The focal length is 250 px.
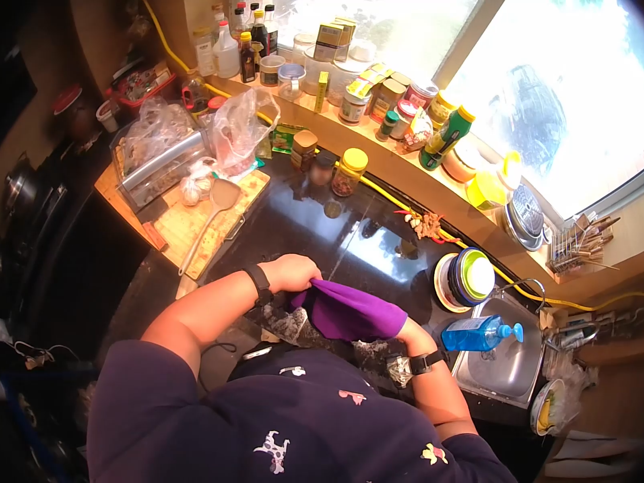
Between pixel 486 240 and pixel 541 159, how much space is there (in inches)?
15.26

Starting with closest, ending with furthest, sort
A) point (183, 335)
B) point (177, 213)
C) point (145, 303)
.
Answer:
point (183, 335), point (177, 213), point (145, 303)

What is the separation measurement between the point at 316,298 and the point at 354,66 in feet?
2.08

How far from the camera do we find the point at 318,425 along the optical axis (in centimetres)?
19.3

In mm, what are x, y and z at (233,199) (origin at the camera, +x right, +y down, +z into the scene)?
(-269, -127, 709)

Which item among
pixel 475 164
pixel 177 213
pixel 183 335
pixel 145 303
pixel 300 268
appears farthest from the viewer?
pixel 145 303

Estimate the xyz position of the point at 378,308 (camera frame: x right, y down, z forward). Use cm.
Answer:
(10.4, 12.4, 44.2)

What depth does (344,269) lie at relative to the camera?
736 millimetres

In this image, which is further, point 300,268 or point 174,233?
point 174,233

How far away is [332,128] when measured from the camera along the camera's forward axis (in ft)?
2.29

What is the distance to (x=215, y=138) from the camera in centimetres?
63.9

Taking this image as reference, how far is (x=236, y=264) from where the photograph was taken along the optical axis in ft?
2.25

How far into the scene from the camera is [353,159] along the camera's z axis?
0.66 metres

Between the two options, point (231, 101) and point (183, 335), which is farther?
point (231, 101)

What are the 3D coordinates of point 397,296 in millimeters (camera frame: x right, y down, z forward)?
(230, 168, 721)

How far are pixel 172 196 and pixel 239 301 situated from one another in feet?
1.75

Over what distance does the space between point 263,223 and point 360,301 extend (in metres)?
0.41

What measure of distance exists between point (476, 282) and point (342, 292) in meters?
0.44

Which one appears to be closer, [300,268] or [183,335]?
[183,335]

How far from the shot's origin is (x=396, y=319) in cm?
42.2

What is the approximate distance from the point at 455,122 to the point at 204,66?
818 millimetres

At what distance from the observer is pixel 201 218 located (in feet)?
2.25

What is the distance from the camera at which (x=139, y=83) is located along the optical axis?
2.026 feet
